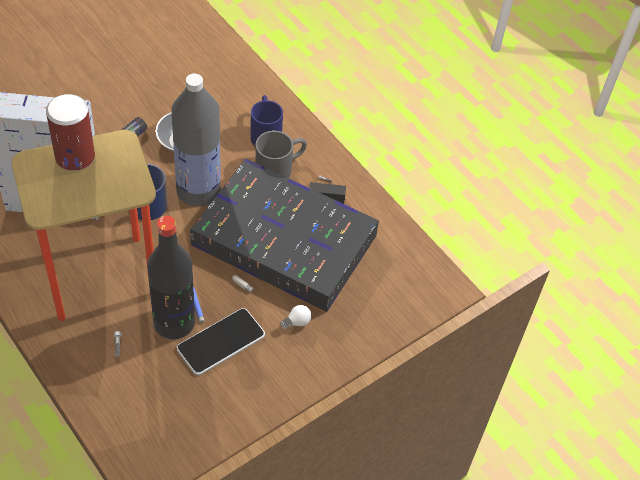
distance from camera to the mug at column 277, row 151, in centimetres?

228

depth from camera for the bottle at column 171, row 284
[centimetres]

188

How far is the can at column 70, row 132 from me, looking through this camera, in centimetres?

178

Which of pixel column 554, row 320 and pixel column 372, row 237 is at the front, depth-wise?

pixel column 372, row 237

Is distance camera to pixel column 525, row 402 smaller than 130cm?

No

